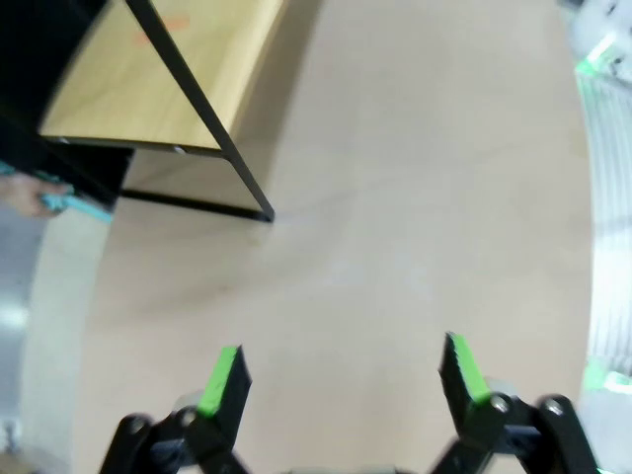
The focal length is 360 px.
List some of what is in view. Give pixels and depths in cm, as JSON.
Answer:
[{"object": "shelf", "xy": [158, 79], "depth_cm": 23.9}]

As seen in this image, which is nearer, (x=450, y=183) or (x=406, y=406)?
(x=406, y=406)

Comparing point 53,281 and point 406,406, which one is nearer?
point 406,406

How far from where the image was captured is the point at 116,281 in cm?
37.0

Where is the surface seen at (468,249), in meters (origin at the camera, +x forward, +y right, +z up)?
(0.361, 0.156, 0.003)

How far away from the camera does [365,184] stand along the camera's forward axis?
382 millimetres

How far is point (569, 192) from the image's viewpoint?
0.370m

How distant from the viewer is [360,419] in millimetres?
328

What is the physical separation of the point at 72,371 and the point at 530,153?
5.670 feet

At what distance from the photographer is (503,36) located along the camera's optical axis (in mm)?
427

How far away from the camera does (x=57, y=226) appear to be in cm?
140.1

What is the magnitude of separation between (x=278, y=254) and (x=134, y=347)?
0.196m

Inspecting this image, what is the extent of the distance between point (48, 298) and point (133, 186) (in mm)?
1435

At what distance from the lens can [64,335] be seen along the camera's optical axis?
4.179 ft

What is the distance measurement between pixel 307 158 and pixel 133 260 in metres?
0.233

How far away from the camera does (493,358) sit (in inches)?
13.15

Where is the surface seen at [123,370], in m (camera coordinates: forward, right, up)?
(0.347, -0.226, -0.135)
